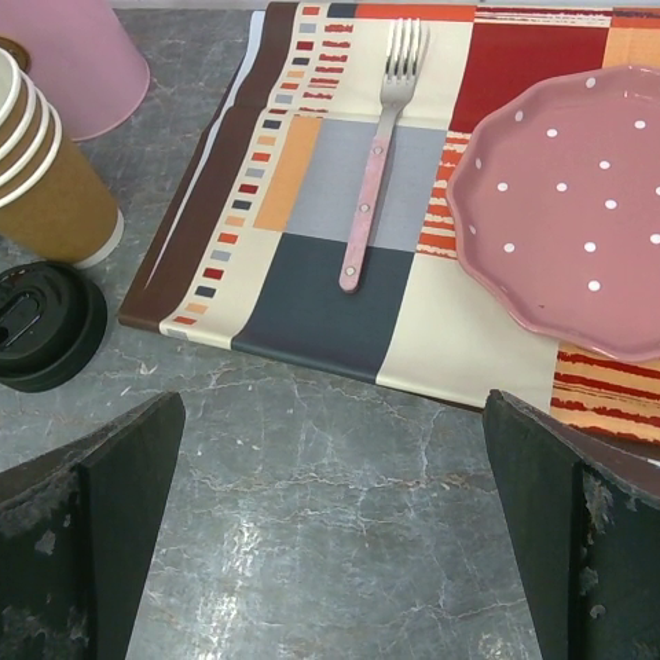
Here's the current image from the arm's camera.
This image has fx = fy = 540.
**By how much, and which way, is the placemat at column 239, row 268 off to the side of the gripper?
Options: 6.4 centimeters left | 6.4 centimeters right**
6.4 centimeters left

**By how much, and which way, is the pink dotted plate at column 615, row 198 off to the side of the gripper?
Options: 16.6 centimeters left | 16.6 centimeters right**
16.6 centimeters right

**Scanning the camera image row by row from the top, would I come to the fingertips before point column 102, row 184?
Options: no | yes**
no

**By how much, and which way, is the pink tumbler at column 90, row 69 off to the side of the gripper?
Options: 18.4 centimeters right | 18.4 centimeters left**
18.4 centimeters left

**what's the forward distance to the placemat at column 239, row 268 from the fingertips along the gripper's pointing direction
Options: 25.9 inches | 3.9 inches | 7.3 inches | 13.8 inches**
7.3 inches

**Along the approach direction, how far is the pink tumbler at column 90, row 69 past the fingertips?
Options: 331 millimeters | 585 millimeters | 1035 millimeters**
331 millimeters

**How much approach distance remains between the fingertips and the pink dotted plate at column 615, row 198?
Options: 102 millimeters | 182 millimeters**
182 millimeters

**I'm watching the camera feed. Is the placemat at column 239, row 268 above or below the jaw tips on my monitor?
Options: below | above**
above

